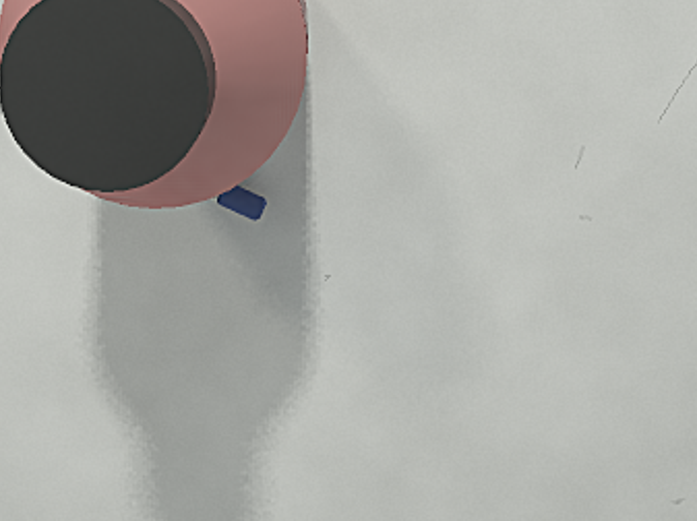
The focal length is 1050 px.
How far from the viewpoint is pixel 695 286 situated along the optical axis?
0.322 meters

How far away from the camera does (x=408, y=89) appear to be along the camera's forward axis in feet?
0.992

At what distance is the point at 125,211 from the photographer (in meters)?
0.309

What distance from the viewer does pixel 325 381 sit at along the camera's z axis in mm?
327

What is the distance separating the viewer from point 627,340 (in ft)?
1.072

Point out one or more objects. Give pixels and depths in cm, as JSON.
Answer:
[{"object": "bottle", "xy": [145, 58], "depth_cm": 14.5}]

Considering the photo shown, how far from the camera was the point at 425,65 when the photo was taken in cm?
30.1

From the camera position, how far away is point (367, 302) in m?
0.320
